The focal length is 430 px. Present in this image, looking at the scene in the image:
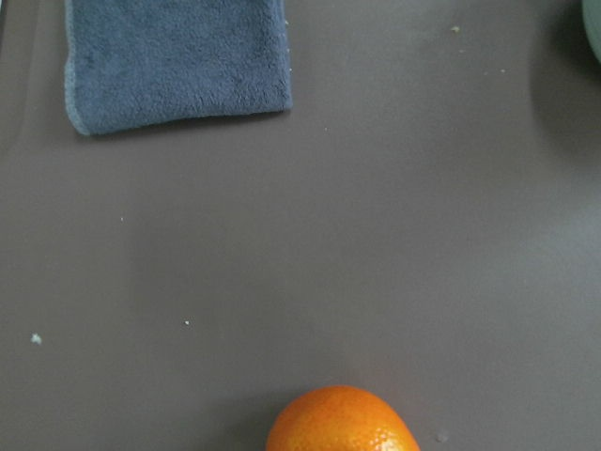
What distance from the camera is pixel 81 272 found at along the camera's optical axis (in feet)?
0.797

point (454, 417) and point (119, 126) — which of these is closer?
point (454, 417)

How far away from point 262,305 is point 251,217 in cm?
4.9

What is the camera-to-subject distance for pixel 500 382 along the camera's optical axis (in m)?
0.223

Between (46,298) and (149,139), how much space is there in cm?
10.6

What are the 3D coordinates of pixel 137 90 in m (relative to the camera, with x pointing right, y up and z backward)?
(-0.090, 0.074, -0.239)

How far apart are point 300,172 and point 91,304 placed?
0.449ft

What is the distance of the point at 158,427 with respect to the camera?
23.0cm

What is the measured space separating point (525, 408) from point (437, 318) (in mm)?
62

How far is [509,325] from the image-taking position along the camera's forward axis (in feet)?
0.743

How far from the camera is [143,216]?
0.803 ft

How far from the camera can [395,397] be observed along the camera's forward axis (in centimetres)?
22.5

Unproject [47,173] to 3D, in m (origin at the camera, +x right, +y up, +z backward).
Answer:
(-0.147, 0.029, -0.251)

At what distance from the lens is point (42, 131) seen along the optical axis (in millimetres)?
254

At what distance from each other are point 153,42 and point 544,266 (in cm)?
24.7

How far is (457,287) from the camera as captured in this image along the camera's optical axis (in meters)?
0.230

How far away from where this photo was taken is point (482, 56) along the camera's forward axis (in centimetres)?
24.4

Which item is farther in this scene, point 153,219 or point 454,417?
point 153,219

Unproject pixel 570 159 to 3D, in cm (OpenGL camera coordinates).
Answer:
(14.6, 3.5, -23.5)

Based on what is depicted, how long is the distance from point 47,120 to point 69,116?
1.05 inches
